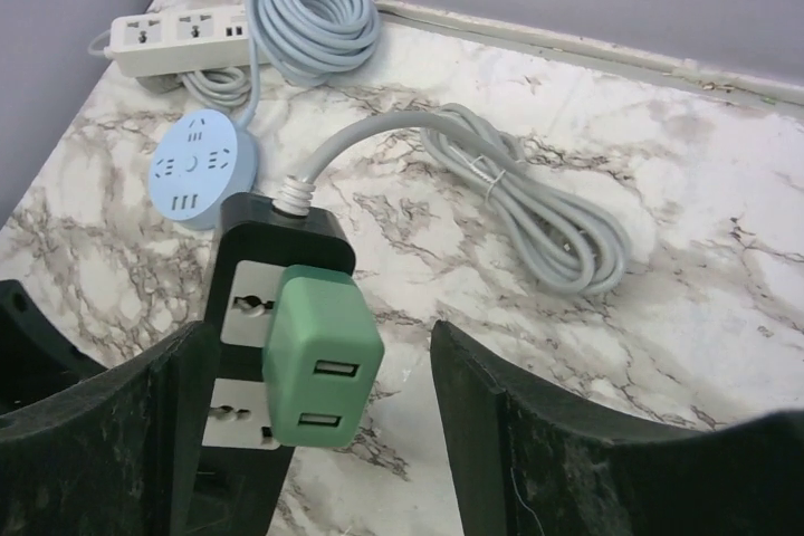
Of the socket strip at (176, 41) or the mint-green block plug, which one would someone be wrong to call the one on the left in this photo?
The mint-green block plug.

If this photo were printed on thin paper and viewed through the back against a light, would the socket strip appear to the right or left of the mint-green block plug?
Right.

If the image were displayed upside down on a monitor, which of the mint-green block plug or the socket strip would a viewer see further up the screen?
The mint-green block plug.

